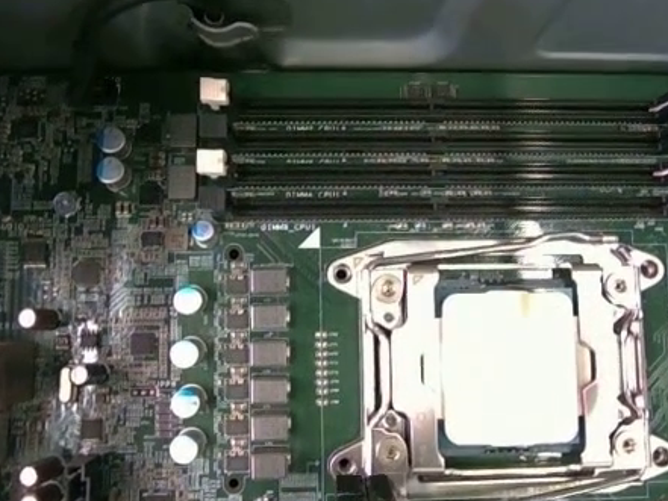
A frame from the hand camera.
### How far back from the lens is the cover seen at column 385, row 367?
17.1 cm

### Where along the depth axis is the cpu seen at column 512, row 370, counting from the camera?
16.9 cm

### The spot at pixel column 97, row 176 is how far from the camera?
17.9 cm

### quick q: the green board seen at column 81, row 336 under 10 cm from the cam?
No

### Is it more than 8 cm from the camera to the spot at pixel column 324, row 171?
Yes

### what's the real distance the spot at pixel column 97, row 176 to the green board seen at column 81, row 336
4.8 cm

